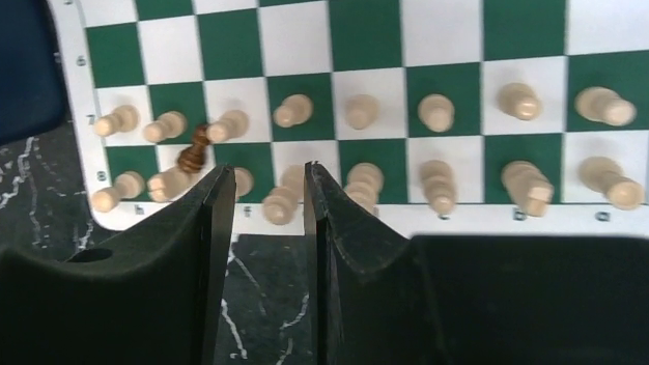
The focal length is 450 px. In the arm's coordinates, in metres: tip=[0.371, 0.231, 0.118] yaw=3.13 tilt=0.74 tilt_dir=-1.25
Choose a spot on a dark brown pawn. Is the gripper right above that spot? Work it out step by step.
Dark brown pawn: at (193, 157)
Going straight down, the gripper lands at: (325, 120)
Error right in the image: about -0.075 m
Error up in the image: about -0.023 m
Image right, in the arm's axes = (cos(yaw), sin(yaw)) = (cos(3.13), sin(3.13)) = (-1.000, 0.012)
Image up, in the arm's axes = (-sin(yaw), cos(yaw)) = (-0.012, -1.000)
Move = error right * image right + error up * image up = -0.075 * (-1.000, 0.012) + (-0.023) * (-0.012, -1.000) = (0.075, 0.022) m
New position = tip + move = (0.371, 0.231) + (0.075, 0.022) = (0.446, 0.253) m
Length of the move = sqrt(0.075^2 + 0.022^2) = 0.078 m
Lined up (within 0.02 m)? 0.078 >= 0.02, so no
